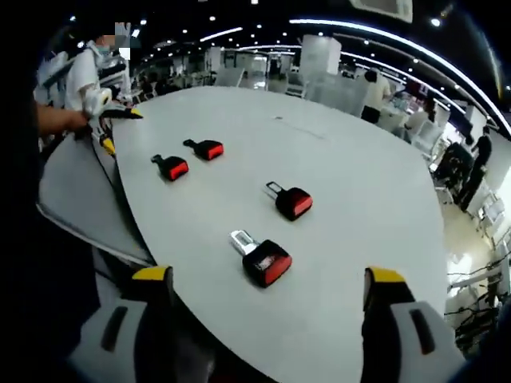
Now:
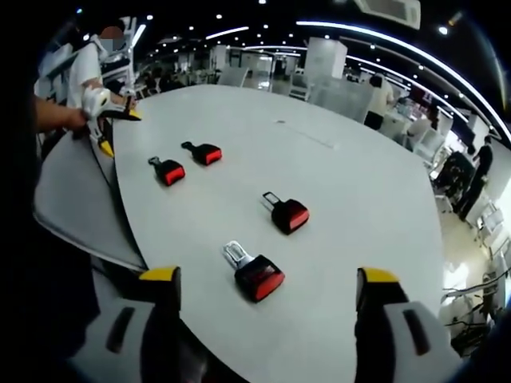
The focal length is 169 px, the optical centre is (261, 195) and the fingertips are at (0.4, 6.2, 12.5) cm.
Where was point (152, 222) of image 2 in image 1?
[157, 216]
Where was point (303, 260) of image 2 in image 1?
[308, 245]
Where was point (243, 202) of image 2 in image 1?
[245, 193]
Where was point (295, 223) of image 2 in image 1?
[299, 210]
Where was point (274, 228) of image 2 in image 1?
[278, 215]
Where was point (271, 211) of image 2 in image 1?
[275, 199]
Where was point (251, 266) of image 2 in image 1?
[259, 251]
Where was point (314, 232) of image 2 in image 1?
[317, 219]
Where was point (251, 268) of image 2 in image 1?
[258, 253]
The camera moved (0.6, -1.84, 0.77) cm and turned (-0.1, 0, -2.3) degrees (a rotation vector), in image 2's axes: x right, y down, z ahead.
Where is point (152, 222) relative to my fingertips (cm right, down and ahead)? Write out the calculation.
In image 1: (157, 216)
Lens distortion: too large to triangulate
Estimated depth ≈ 25.1 cm
Right of the camera ≈ -19.3 cm
Down from the camera ≈ 4.8 cm
From the fingertips = (right, down, depth) − fingertips = (-19.3, 4.8, 25.1) − (0.4, 6.2, 12.5) = (-19.7, -1.4, 12.6) cm
Between the fingers? no
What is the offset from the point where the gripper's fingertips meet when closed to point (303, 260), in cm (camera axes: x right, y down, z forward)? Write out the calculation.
In image 1: (308, 245)
Lens distortion: too large to triangulate
Estimated depth ≈ 23.3 cm
Right of the camera ≈ 6.3 cm
Down from the camera ≈ 9.7 cm
From the fingertips = (right, down, depth) − fingertips = (6.3, 9.7, 23.3) − (0.4, 6.2, 12.5) = (5.9, 3.5, 10.8) cm
Between the fingers? no
